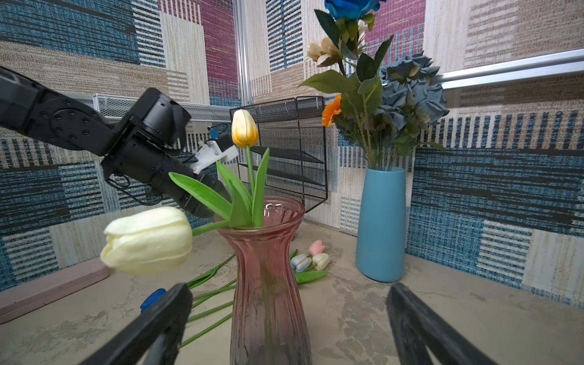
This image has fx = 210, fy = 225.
1. Compared with the left side of the image, does the right side show more or less of the cream tulip @ (147, 240)?
less
2. If someone pokes the left side of the cream tulip @ (147, 240) from the camera's perspective, does it slide closer or farther with respect to the upright yellow tulip @ (244, 128)?
closer
